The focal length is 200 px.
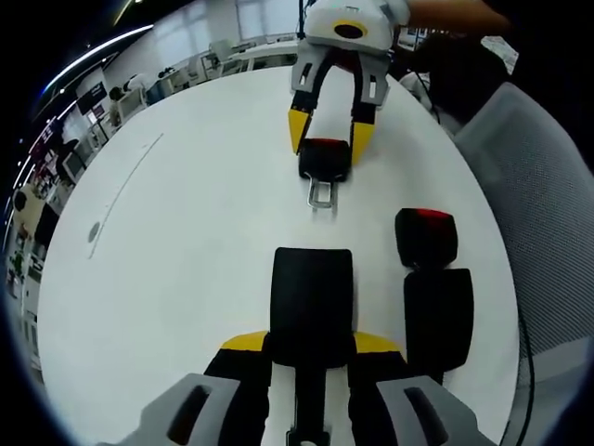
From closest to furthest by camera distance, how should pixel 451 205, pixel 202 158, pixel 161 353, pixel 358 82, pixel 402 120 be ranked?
pixel 161 353 → pixel 358 82 → pixel 451 205 → pixel 202 158 → pixel 402 120

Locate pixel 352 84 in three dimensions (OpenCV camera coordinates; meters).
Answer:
(0.108, -0.358, 0.347)

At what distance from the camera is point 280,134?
0.779 ft

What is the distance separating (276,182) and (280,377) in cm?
17.5

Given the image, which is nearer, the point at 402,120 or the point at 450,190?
the point at 450,190

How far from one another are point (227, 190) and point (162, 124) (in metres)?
0.383

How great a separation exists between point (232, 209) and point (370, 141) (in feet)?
0.617

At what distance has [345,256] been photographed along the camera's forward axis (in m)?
0.116

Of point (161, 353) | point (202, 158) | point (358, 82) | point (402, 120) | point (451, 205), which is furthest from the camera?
point (402, 120)

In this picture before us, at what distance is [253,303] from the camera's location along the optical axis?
0.138m

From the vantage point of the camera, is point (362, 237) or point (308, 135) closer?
point (362, 237)

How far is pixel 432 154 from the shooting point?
0.704 ft

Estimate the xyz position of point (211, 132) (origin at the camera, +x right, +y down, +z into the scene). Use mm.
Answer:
(-154, -172, 261)

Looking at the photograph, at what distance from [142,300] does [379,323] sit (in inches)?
8.49

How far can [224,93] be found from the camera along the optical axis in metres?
0.367

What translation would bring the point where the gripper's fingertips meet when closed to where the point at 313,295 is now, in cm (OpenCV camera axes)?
(0.1, -2.6, -0.9)

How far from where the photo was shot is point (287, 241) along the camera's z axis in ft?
0.531

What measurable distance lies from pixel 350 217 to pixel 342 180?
0.045m

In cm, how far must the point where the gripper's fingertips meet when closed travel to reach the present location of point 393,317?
6.3

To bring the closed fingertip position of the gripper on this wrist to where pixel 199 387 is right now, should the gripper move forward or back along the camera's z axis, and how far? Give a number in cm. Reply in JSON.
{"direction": "back", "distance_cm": 6.8}

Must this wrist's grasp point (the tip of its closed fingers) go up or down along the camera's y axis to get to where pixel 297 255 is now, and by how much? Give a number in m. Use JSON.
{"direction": "up", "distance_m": 0.048}

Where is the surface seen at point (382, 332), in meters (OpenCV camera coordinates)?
(0.056, 0.068, 0.124)

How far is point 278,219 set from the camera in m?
0.172

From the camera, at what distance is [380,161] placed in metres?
0.205

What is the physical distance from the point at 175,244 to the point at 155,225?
0.168ft

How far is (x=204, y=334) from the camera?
0.126 m
